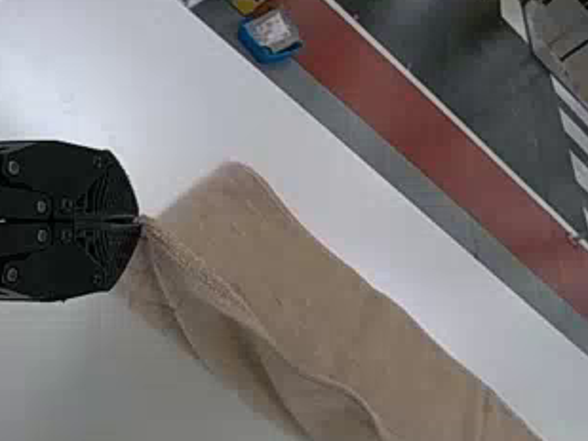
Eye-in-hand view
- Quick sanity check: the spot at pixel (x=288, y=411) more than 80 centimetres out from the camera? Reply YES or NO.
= NO.
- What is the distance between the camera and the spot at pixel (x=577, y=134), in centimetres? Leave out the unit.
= 489.0
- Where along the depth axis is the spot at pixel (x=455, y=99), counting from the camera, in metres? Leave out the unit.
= 3.224
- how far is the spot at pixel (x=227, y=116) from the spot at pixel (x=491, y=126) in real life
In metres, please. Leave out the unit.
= 3.449
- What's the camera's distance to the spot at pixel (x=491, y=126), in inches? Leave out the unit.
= 134.1
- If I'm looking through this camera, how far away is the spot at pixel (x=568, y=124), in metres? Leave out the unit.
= 4.889
